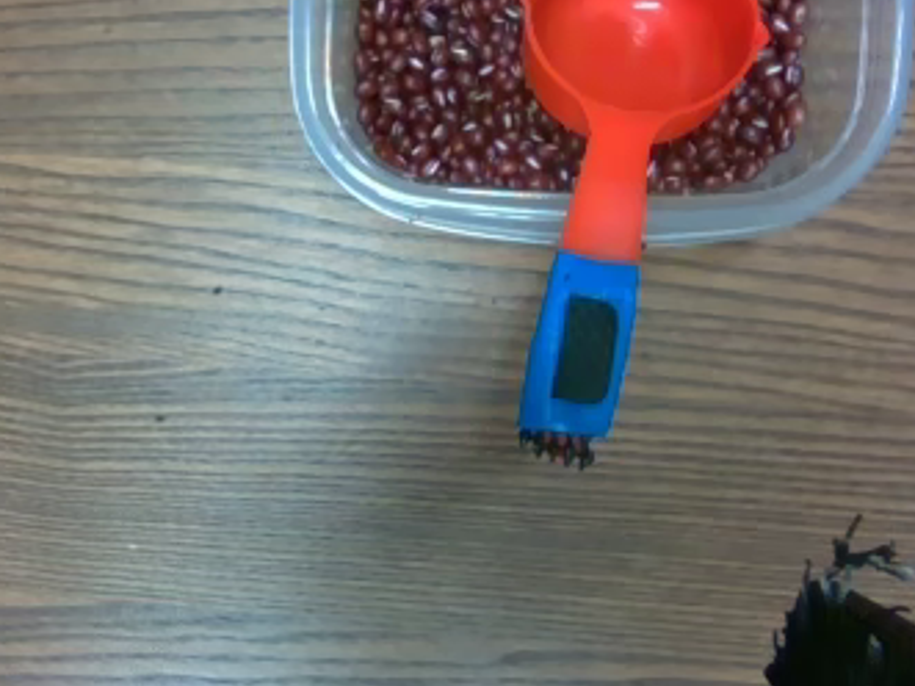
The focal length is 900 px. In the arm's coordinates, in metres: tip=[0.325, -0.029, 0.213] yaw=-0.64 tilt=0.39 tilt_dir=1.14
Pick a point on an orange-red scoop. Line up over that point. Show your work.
Orange-red scoop: at (645, 31)
Where the gripper would land: (409, 364)
Gap right in the picture ≈ 0.071 m
Gap up in the picture ≈ 0.106 m
Picture right, in the arm's axes = (cos(yaw), sin(yaw)) = (cos(-0.64), sin(-0.64)) = (0.802, -0.597)
Picture up, in the arm's axes = (-sin(yaw), cos(yaw)) = (0.597, 0.802)
Move = gap right * picture right + gap up * picture up = 0.071 * (0.802, -0.597) + 0.106 * (0.597, 0.802) = (0.120, 0.043) m
Goal = tip + move = (0.325, -0.029) + (0.120, 0.043) = (0.445, 0.014) m
Length of the move = sqrt(0.120^2 + 0.043^2) = 0.127 m
Lined up to begin with (within 0.02 m)? 0.127 >= 0.02, so no
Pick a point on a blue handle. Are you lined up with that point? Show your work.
Blue handle: at (576, 363)
Where the gripper would land: (409, 364)
Gap right in the picture ≈ 0.043 m
Gap up in the picture ≈ 0.012 m
Picture right, in the arm's axes = (cos(yaw), sin(yaw)) = (cos(-0.64), sin(-0.64)) = (0.802, -0.597)
Picture up, in the arm's axes = (-sin(yaw), cos(yaw)) = (0.597, 0.802)
Move = gap right * picture right + gap up * picture up = 0.043 * (0.802, -0.597) + 0.012 * (0.597, 0.802) = (0.042, -0.016) m
Goal = tip + move = (0.325, -0.029) + (0.042, -0.016) = (0.367, -0.045) m
Length of the move = sqrt(0.042^2 + (-0.016)^2) = 0.045 m
Lined up (within 0.02 m)? 0.045 >= 0.02, so no
